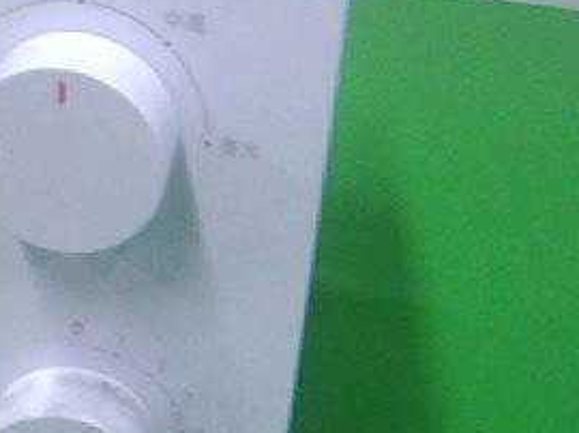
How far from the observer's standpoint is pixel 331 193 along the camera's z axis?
1.938 ft

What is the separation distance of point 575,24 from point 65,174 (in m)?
0.811

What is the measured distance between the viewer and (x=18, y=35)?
19.8cm

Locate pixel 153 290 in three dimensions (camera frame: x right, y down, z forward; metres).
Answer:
(-0.028, 0.015, 0.219)

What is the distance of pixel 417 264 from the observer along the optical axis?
53.9cm

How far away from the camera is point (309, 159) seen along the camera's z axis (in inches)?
8.15

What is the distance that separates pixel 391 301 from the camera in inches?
19.90

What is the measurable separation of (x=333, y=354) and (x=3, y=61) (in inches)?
11.34

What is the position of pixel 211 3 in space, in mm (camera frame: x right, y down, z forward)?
(-14, -38, 194)

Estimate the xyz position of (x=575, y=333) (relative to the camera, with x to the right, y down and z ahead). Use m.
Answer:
(0.134, 0.055, 0.502)

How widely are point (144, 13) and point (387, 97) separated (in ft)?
1.774

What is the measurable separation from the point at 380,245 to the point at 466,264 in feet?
0.147

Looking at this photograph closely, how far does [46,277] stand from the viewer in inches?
8.58

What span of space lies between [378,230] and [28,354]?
0.355m

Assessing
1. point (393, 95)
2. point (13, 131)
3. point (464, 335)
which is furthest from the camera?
point (393, 95)

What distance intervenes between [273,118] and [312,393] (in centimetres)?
24.9

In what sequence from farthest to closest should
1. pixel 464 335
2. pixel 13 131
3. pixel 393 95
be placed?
pixel 393 95, pixel 464 335, pixel 13 131

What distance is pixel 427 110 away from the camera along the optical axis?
0.718m

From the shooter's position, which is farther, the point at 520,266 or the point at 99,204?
the point at 520,266

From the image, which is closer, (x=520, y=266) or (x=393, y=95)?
(x=520, y=266)

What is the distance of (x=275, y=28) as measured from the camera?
0.196 m

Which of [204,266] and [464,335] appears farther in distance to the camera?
[464,335]

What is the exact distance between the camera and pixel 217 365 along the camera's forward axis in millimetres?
227
